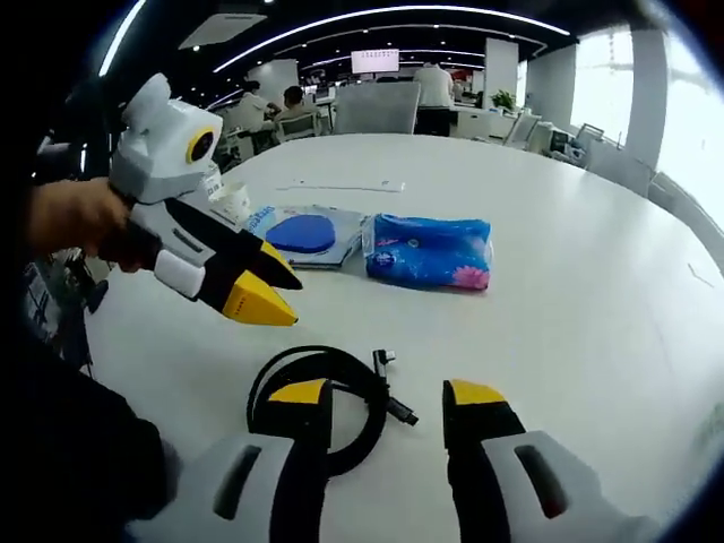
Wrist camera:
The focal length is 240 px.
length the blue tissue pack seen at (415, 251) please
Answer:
About 14.4 centimeters.
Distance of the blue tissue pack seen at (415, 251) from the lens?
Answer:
The camera is 26.0 centimeters from the blue tissue pack seen at (415, 251).
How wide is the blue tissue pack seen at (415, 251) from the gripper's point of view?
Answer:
7.4 centimeters or so.
